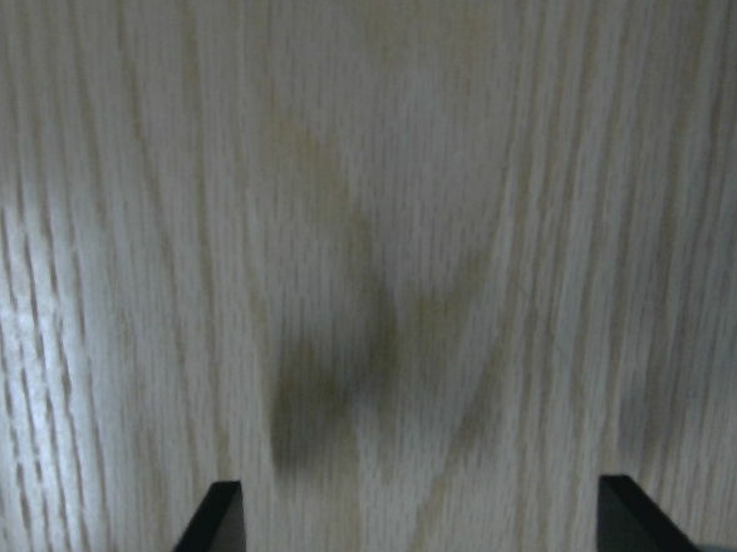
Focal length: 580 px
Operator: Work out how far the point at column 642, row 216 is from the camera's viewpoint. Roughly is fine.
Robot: That's 7 in.
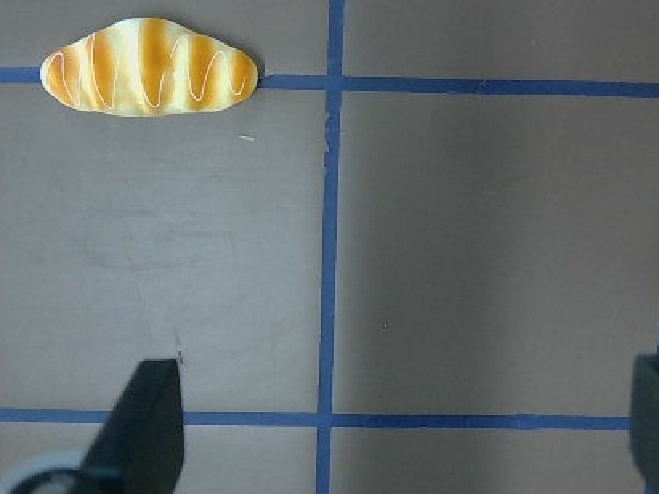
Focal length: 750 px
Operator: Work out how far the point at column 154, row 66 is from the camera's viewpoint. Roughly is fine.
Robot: That's 18 in.
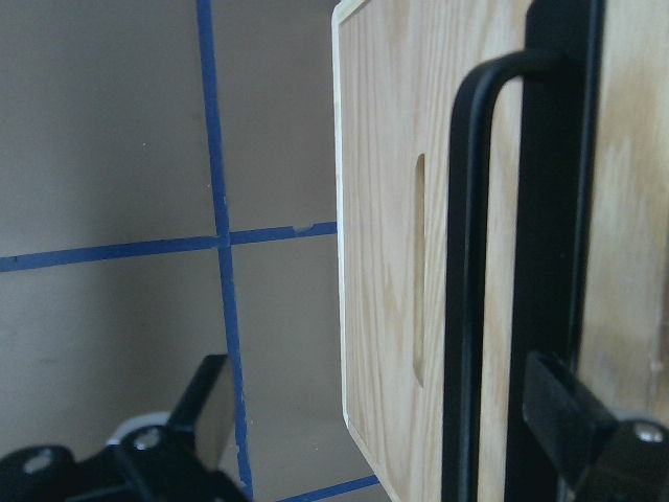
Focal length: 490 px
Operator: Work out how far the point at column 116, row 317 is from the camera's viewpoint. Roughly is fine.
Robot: That's 14 in.
